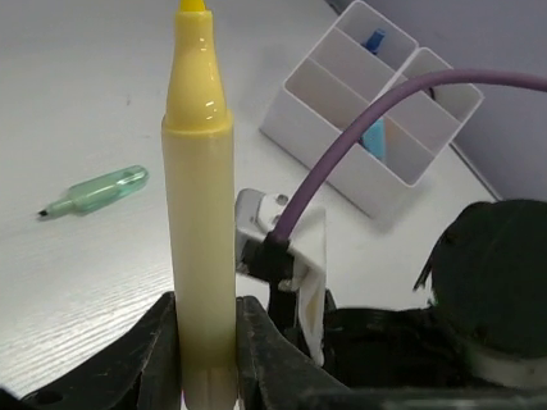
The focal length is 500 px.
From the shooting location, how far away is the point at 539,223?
18.6cm

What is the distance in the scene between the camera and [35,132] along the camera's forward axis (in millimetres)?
482

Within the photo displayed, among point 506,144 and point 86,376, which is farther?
point 506,144

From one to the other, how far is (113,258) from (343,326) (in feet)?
0.843

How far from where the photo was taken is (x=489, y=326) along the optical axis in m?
0.175

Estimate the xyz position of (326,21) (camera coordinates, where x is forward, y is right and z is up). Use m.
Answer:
(0.849, 0.083, 0.296)

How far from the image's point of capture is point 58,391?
73 mm

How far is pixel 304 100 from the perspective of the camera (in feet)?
2.056

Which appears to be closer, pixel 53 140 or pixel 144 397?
pixel 144 397

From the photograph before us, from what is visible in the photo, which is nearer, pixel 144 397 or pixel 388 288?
pixel 144 397

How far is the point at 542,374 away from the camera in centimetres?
18.1

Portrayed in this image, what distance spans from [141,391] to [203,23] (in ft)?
0.218

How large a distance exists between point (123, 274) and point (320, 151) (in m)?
0.276

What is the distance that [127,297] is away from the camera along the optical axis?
42.4 centimetres

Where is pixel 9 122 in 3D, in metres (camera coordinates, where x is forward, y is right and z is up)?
(0.475, -0.258, 0.081)

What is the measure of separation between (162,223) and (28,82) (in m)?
0.209

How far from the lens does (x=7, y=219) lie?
16.40 inches

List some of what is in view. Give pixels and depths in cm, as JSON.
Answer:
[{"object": "smooth cylindrical yellow marker", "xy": [199, 223], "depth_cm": 10.2}, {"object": "divided white plastic tray", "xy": [329, 127], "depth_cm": 57.1}]
